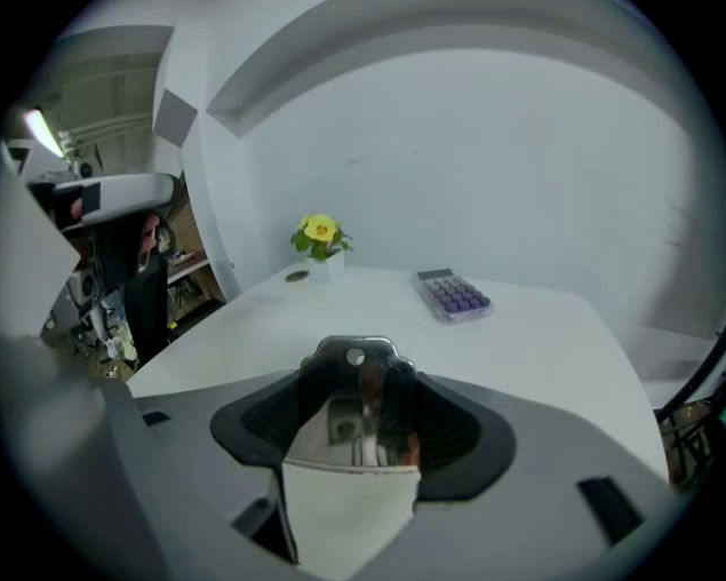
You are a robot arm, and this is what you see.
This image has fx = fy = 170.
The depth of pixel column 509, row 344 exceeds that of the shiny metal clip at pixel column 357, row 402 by 96 mm.
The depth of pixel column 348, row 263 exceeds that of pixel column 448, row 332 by 397 mm.
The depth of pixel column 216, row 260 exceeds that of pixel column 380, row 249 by 211 mm.
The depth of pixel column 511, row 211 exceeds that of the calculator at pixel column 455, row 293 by 57 mm.
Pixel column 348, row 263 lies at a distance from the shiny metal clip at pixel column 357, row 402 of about 562 mm.
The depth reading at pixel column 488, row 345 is 199 mm.
